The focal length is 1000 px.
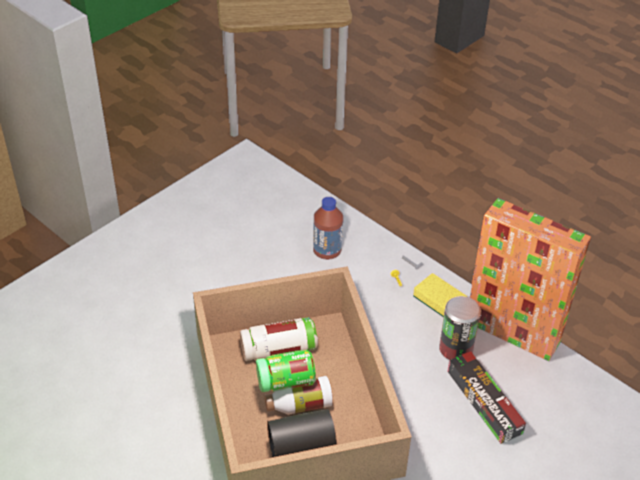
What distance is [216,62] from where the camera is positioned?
12.819 feet

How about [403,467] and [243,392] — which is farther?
[243,392]

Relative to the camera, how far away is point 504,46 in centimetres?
402.3

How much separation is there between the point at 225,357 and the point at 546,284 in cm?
61.4

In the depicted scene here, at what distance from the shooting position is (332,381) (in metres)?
1.88

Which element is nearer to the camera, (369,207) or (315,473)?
(315,473)

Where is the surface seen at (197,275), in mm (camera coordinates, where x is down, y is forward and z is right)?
(73, 2066, -252)

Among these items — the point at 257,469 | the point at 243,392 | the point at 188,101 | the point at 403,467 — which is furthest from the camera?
the point at 188,101

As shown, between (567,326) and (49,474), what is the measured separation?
174.0 centimetres

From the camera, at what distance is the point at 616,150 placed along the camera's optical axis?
11.708 ft

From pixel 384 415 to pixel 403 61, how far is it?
7.886ft

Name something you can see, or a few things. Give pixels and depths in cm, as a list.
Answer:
- bottle (327, 230): 204.5 cm

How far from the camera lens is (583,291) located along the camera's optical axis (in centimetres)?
308.0

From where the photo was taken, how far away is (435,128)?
363.9cm

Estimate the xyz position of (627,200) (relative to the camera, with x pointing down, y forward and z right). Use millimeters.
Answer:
(-133, 3381, 1035)

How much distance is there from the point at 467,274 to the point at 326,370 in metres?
1.31

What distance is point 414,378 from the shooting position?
188.8cm

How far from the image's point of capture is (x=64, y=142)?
2794 mm
